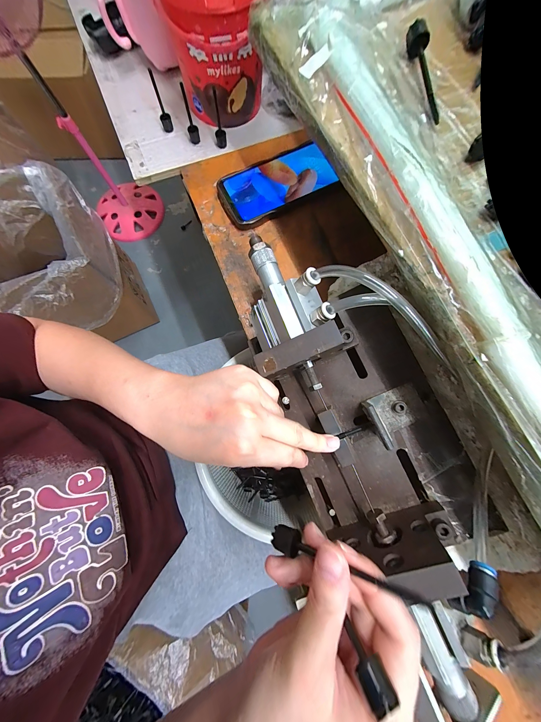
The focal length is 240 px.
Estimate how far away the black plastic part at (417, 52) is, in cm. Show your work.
Edge pixels: (422, 18), (435, 124)
Physical span across the view ≈ 8.2 cm
Apparent span = √((435 - 422)² + (124 - 18)²) = 107 px
Depth = focal length × physical span / apparent span = 240 × 8.2 / 107 = 18.4 cm
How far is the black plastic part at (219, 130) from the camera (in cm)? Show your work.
Edge pixels: (214, 86), (222, 148)
Physical span across the view ≈ 8.4 cm
Apparent span = √((222 - 214)² + (148 - 86)²) = 63 px
Depth = focal length × physical span / apparent span = 240 × 8.4 / 63 = 32.0 cm
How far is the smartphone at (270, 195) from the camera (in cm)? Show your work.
Edge pixels: (225, 208), (325, 157)
Physical span across the view ≈ 15.2 cm
Apparent span = √((325 - 225)² + (208 - 157)²) = 112 px
Depth = focal length × physical span / apparent span = 240 × 15.2 / 112 = 32.6 cm
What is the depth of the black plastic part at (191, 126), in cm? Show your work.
Edge pixels: (181, 82), (196, 145)
Physical span across the view ≈ 8.6 cm
Apparent span = √((196 - 181)² + (145 - 82)²) = 65 px
Depth = focal length × physical span / apparent span = 240 × 8.6 / 65 = 31.8 cm
